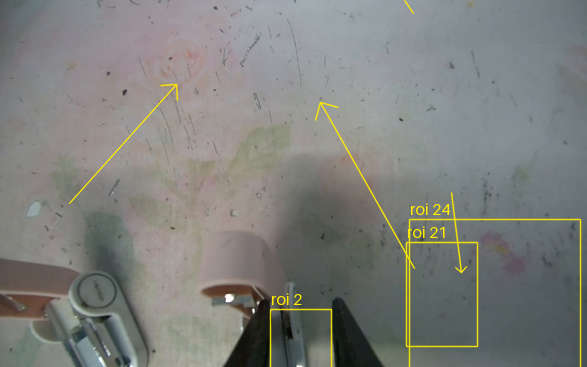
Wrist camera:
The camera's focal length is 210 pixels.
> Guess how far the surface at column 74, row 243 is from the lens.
~141 mm.
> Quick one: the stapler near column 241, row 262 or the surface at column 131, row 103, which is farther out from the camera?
The surface at column 131, row 103.
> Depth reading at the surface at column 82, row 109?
~156 mm.
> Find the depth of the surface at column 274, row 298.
~83 mm.
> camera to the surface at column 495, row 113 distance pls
~131 mm.
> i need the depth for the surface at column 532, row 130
~128 mm.
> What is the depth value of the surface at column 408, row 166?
~131 mm.
